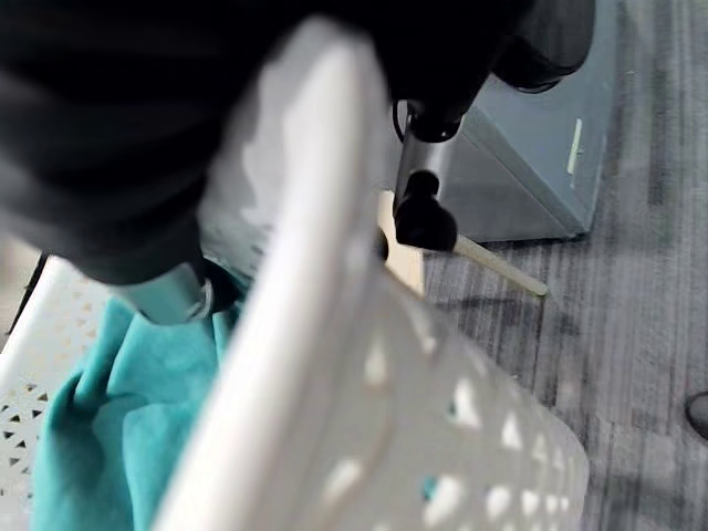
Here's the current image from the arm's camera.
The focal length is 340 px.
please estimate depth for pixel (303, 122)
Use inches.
~2.4 in
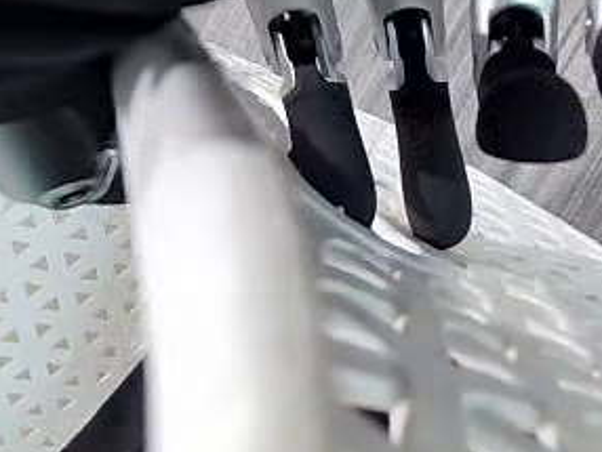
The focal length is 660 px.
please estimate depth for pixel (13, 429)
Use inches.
~10.5 in
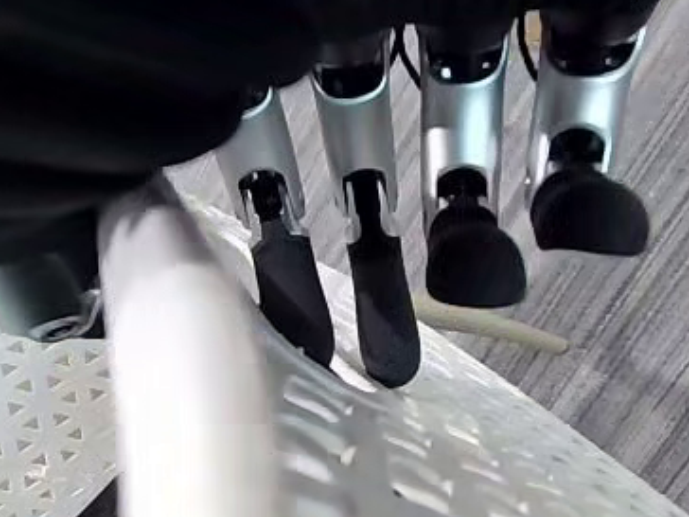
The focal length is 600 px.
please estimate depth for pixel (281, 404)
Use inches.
~2.5 in
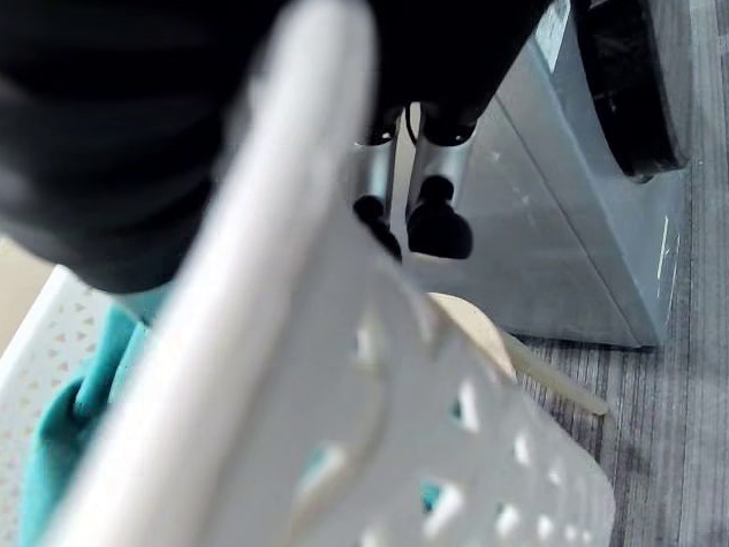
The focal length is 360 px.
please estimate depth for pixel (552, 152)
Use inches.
~9.7 in
